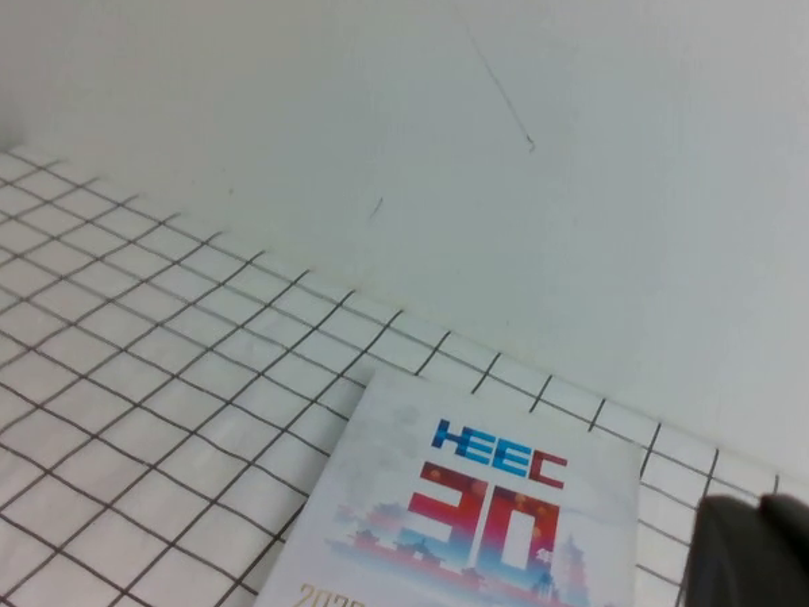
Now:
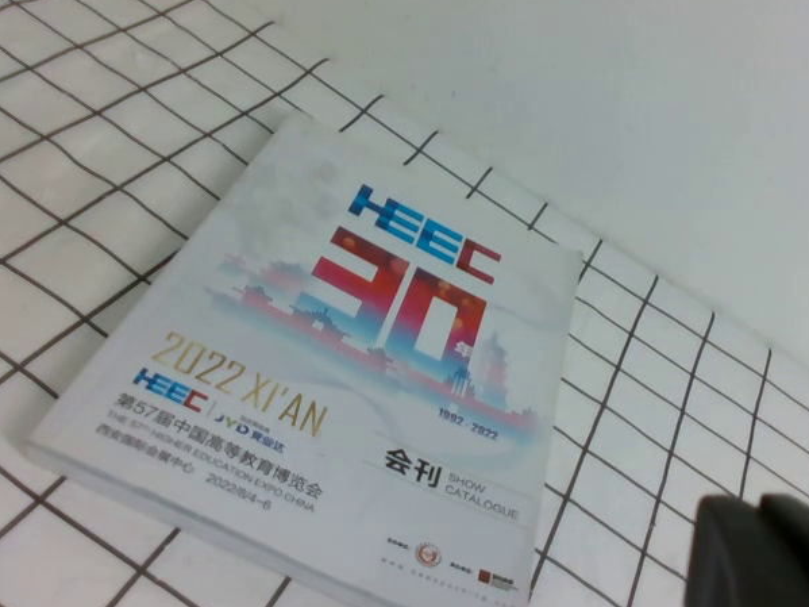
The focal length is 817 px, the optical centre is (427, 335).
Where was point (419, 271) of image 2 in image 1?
[497, 488]
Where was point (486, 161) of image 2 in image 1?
[545, 371]
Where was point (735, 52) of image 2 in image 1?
[732, 264]
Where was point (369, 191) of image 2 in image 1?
[446, 424]
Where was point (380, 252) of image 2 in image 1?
[462, 477]
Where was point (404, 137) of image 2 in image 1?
[472, 364]
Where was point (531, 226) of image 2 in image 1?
[593, 423]
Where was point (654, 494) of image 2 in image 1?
out of view
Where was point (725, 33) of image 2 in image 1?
[720, 251]
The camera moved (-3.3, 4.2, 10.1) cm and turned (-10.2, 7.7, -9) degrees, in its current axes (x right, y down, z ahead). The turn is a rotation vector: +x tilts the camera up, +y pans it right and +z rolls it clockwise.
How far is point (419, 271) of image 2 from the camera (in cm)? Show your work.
Same point in image 1: (497, 488)
Lens distortion: small
Corrected for the turn = (497, 488) rotated by (10.2, -7.7, 9) degrees = (374, 341)
Disparity in y = 341 − 271 = 70 px
Pixels from centre = 341 − 335 = 6 px
Depth = (focal length × move down − pixels from centre × move ahead) / disparity = (817 × 4.2 − 6 × 10.1) / 70 = (3431.4 − 60.6) / 70 = 3370.8 / 70 = 48.2 cm
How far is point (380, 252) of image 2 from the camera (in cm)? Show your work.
Same point in image 1: (462, 477)
Lens distortion: small
Corrected for the turn = (462, 477) rotated by (10.2, -7.7, 9) degrees = (341, 326)
Disparity in y = 326 − 252 = 74 px
Pixels from centre = 326 − 335 = -9 px
Depth = (focal length × move down − pixels from centre × move ahead) / disparity = (817 × 4.2 − (-9) × 10.1) / 74 = (3431.4 − (-90.9)) / 74 = 3522.3 / 74 = 47.6 cm
